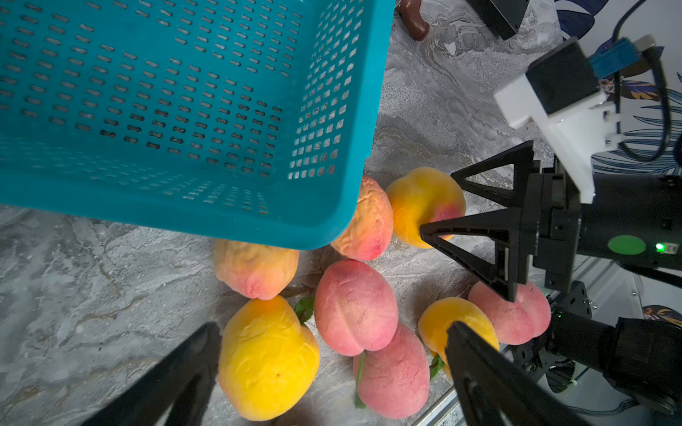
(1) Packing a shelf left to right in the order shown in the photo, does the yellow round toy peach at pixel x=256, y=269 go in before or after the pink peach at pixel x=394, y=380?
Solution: before
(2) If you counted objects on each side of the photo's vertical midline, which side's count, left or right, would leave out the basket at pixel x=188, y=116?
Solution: right
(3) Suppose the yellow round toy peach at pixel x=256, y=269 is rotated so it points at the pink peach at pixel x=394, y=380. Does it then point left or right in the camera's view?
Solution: right
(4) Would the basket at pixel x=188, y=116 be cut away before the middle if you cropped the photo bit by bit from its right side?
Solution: no
